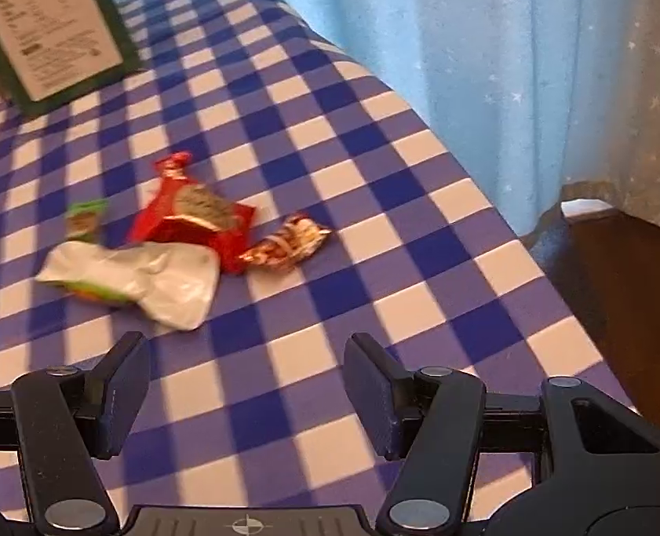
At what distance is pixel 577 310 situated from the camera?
1.129 meters

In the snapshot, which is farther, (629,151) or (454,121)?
(629,151)

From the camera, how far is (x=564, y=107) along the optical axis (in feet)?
3.228

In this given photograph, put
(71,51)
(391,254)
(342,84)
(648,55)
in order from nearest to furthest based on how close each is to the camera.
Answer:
(391,254), (342,84), (71,51), (648,55)

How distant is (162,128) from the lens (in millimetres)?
428

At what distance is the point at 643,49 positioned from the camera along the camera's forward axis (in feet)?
3.065

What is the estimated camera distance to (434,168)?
1.152ft

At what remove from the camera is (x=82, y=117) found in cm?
47.5

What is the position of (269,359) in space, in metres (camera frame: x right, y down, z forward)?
(-0.029, 0.045, 0.287)

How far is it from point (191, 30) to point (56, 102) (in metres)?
0.156

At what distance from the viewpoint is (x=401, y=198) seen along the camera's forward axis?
0.340 m

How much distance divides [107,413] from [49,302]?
0.924ft

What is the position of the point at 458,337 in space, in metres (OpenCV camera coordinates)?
(0.061, 0.034, 0.274)

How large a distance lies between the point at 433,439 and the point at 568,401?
24mm

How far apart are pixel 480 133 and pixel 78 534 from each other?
0.989 meters

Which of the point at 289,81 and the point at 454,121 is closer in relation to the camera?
the point at 289,81

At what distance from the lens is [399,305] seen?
29.3 centimetres

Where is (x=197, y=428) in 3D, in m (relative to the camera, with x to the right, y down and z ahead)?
(-0.061, 0.077, 0.268)

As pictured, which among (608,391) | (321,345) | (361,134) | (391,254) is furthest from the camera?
(361,134)

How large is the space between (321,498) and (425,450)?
17.7cm

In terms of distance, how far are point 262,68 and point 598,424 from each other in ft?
1.406

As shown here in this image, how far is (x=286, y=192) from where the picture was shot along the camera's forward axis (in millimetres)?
363

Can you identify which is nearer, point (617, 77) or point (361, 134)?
point (361, 134)
